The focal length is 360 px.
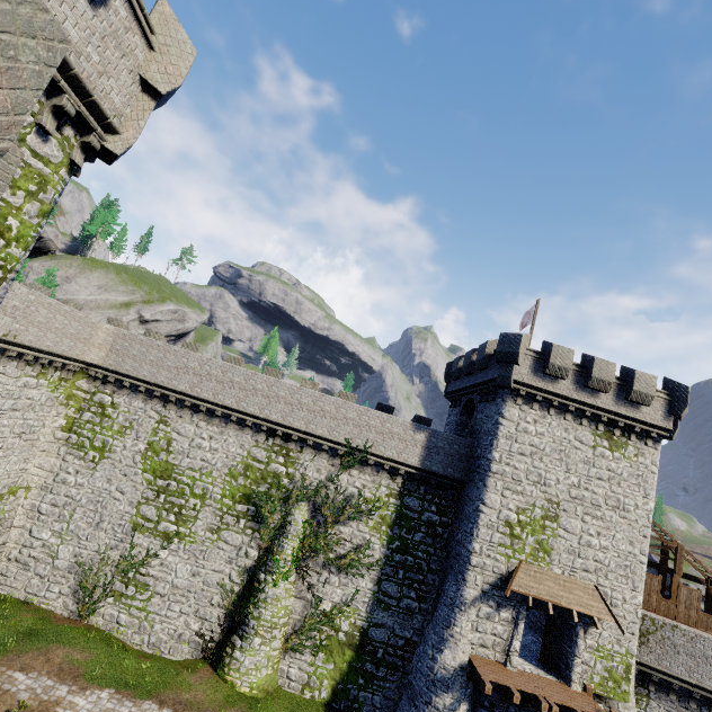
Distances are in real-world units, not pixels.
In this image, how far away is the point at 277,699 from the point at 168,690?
570 cm

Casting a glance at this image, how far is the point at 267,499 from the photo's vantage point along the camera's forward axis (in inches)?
865

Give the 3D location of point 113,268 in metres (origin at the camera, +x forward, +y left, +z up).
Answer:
(59.46, 40.10, 14.38)

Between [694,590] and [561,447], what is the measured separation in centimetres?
1205

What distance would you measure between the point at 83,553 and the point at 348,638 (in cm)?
1598

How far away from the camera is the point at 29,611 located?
19218 mm

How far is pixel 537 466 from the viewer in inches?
807

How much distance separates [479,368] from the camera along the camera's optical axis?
2426 cm

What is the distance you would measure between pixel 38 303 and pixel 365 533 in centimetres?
2139

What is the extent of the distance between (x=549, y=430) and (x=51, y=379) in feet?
94.2

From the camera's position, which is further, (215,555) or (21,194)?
(215,555)

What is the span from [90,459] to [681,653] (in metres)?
35.9

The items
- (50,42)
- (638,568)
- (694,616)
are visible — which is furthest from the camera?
(694,616)

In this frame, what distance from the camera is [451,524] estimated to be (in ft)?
73.5

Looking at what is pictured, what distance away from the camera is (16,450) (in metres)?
19.6

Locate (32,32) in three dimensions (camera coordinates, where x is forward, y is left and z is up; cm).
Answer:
(280, 253, 253)

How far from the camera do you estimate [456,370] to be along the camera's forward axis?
28430 mm

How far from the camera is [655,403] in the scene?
21.2 m

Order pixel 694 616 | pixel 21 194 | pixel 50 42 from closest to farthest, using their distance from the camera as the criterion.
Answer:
pixel 50 42, pixel 21 194, pixel 694 616

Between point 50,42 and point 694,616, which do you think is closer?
point 50,42

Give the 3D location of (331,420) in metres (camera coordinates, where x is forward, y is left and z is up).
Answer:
(22.66, 1.51, -4.09)

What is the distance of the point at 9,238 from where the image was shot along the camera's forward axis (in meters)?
7.60

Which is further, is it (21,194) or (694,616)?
(694,616)
